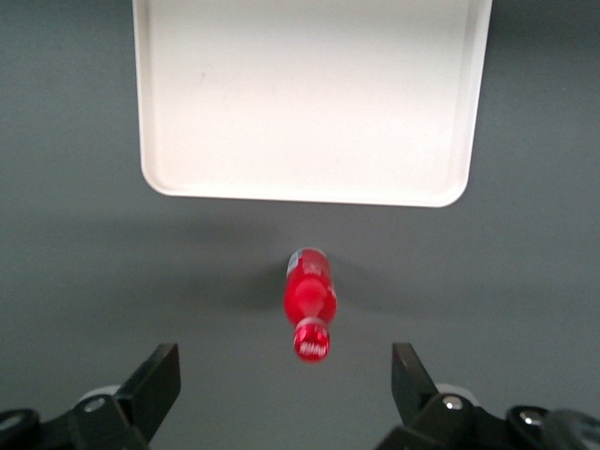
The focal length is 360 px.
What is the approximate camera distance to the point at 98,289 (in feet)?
1.484

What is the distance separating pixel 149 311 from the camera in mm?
460

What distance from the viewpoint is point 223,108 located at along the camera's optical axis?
16.16 inches

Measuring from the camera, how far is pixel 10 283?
17.66 inches

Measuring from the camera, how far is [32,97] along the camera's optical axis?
1.326ft

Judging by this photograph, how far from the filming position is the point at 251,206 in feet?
1.424

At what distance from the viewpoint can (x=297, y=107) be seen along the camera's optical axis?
0.412 metres

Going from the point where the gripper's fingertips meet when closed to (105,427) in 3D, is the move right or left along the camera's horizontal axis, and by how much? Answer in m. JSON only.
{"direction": "left", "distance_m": 0.039}

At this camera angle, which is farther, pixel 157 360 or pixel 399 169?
pixel 399 169

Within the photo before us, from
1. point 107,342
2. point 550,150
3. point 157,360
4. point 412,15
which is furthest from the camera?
point 107,342

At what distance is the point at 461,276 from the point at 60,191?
1.646ft

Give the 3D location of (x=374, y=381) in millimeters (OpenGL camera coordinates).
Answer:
(95, -210, -485)

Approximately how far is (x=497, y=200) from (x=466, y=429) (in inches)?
16.18

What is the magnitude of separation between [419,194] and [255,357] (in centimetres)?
29.6

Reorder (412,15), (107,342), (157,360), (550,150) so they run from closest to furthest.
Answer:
(157,360)
(412,15)
(550,150)
(107,342)

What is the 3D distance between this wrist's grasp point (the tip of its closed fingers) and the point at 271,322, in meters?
0.321

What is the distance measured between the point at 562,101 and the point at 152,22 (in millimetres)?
472

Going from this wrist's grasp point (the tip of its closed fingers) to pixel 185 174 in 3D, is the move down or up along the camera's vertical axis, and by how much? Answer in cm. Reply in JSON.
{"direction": "up", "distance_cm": 11.3}

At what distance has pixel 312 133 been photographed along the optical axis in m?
0.418

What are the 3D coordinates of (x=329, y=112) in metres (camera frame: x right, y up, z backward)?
(0.029, 0.129, -0.414)

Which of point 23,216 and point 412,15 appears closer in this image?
point 412,15

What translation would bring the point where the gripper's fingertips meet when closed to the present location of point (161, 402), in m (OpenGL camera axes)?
(-0.040, -0.009, 0.029)

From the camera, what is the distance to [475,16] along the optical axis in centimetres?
39.4

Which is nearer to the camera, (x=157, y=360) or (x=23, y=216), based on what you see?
(x=157, y=360)

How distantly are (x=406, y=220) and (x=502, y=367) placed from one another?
0.812 ft

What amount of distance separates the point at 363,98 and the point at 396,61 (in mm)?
54

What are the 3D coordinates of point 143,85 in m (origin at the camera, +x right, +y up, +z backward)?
(-0.181, 0.157, -0.404)
